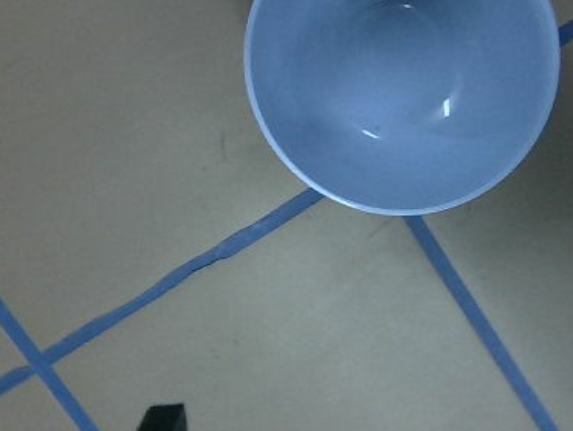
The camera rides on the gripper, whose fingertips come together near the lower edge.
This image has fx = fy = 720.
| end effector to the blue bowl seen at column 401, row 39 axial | 25 centimetres |
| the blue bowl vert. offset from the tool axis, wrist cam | up 10 centimetres |
